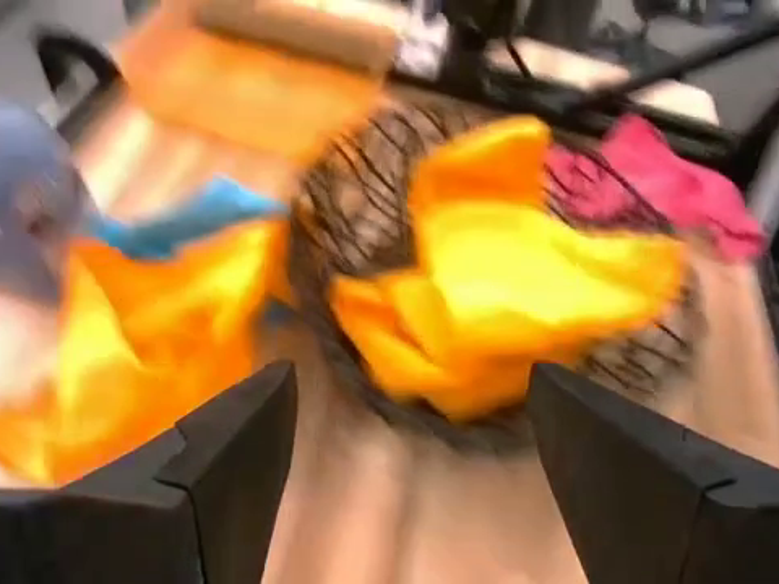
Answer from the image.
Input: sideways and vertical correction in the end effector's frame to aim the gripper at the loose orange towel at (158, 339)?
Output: The gripper should go 16.8 cm to the left and 10.5 cm down.
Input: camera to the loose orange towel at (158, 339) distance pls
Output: 38.3 cm or so.
